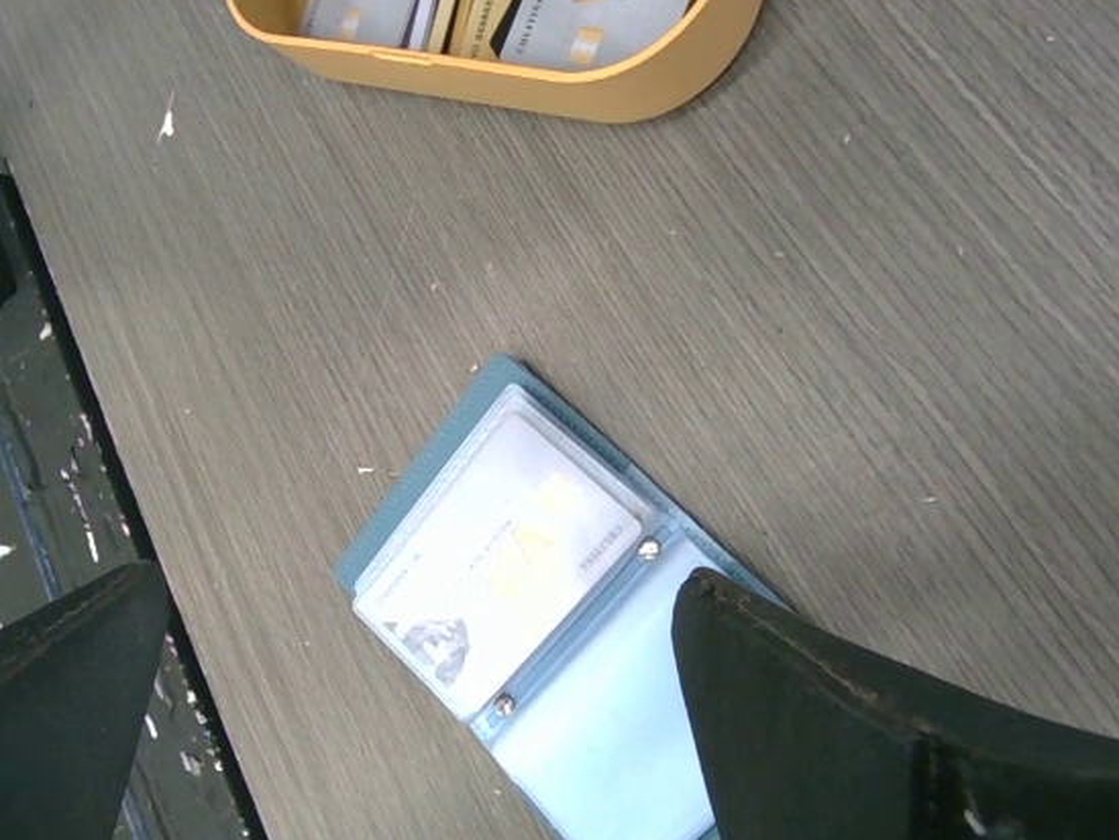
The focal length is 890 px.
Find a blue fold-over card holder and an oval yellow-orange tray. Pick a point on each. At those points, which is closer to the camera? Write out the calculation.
Blue fold-over card holder: pixel (520, 559), depth ≈ 27.7 cm
Oval yellow-orange tray: pixel (628, 90), depth ≈ 25.0 cm
Depths: 25.0 < 27.7
Answer: oval yellow-orange tray
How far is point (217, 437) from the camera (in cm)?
37.0
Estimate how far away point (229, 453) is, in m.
0.366
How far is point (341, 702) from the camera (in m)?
0.333
